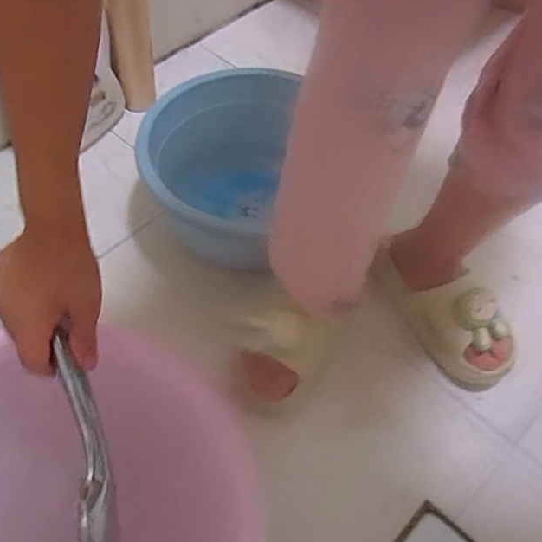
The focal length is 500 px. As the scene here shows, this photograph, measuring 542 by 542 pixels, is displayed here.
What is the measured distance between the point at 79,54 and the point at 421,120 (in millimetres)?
275

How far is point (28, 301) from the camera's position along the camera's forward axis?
34.9 cm

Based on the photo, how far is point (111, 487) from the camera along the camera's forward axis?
13.78 inches

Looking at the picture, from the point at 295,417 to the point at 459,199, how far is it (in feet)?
1.050

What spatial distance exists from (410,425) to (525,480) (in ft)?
0.489

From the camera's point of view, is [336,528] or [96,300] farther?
[336,528]

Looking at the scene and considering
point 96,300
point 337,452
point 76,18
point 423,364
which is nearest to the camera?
point 76,18

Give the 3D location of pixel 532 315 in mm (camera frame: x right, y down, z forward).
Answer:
(410, 83, 874)

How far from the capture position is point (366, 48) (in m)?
0.437

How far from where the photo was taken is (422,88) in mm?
437

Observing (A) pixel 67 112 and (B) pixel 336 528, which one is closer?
(A) pixel 67 112

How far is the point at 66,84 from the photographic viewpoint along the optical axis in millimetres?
342

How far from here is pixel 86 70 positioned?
356 mm

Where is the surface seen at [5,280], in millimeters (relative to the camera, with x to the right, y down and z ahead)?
(-198, 8, 352)

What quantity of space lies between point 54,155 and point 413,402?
548 millimetres

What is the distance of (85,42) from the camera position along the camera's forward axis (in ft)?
1.145

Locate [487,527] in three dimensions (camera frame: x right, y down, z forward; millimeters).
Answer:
(257, 313, 605)

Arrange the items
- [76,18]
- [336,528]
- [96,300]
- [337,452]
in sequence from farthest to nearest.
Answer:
[337,452] > [336,528] > [96,300] > [76,18]

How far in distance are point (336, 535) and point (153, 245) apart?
50.1 cm

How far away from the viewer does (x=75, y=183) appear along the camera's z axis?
1.196ft

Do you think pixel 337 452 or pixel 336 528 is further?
pixel 337 452

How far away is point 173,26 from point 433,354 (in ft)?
2.738

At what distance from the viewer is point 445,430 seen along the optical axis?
67.1cm
